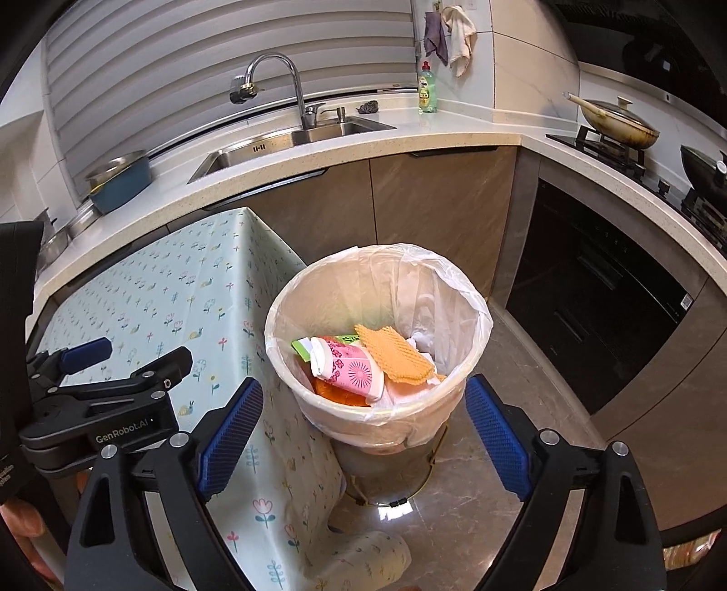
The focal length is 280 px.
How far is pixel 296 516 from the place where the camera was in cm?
18.1

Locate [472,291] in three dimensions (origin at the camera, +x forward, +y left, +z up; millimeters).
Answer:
(312, -125, 17)

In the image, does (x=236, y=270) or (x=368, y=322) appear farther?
(x=368, y=322)

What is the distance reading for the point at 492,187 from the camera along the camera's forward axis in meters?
0.777

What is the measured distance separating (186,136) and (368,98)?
76.5cm

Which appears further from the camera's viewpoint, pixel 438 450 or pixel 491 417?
pixel 438 450

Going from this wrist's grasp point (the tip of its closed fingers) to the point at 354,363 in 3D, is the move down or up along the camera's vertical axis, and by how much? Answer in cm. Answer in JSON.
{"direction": "down", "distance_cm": 3.3}

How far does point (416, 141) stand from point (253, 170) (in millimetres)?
384

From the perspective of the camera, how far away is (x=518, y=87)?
2.153ft

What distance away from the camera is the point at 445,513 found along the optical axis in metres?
0.667

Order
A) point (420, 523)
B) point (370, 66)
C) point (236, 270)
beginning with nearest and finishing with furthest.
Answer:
point (236, 270), point (420, 523), point (370, 66)

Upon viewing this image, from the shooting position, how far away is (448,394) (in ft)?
0.795

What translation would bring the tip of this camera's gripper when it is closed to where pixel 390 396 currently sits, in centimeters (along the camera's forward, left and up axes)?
(20.9, -3.1, -7.6)

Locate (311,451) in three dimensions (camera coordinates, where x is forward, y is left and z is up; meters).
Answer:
(0.302, 0.065, -0.174)

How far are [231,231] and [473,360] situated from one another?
0.440 m

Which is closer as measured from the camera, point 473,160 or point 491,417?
point 491,417

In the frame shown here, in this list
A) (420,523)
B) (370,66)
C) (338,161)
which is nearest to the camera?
(338,161)

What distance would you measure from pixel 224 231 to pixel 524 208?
882 mm

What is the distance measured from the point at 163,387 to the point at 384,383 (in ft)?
0.889

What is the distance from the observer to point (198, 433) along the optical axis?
0.225 feet

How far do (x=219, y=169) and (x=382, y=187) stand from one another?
1.990 feet

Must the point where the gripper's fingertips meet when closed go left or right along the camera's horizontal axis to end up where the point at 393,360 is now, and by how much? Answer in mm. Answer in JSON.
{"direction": "right", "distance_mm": 33}

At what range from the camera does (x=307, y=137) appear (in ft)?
2.899

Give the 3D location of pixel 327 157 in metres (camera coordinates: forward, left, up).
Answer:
(0.554, 0.082, 0.326)

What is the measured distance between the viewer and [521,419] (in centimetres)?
7.9

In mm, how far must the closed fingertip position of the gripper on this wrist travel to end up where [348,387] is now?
197

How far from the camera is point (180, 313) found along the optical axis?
31.6 centimetres
